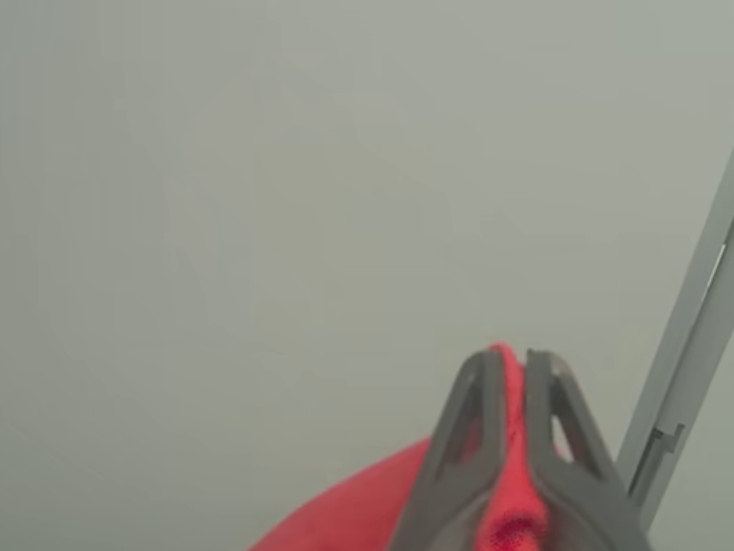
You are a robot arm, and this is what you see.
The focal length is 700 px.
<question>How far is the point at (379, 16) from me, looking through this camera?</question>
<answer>56.8 centimeters</answer>
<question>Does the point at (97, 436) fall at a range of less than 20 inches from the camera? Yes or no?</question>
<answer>no</answer>
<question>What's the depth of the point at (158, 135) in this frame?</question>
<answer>58.4 centimeters</answer>
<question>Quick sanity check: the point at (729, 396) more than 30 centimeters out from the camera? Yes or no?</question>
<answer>yes</answer>
